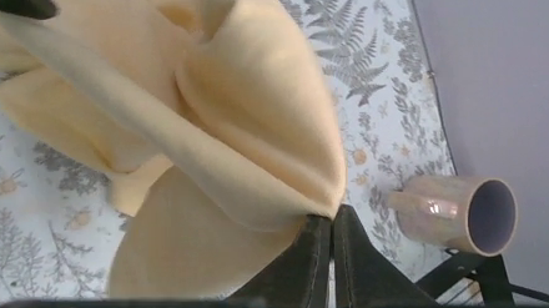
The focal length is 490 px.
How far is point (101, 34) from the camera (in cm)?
29.6
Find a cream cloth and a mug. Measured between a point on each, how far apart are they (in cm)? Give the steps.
Cream cloth: pixel (240, 141), depth ≈ 17.4 cm
Mug: pixel (458, 212), depth ≈ 51.6 cm
Difference in the image plane ≈ 17.4 cm
Depth difference = 51.6 − 17.4 = 34.2 cm
Total distance = √(difference in the image plane² + depth difference²) = √(17.4² + 34.2²) = 38.4 cm
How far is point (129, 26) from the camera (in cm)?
30.1
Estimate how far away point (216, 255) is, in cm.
19.1
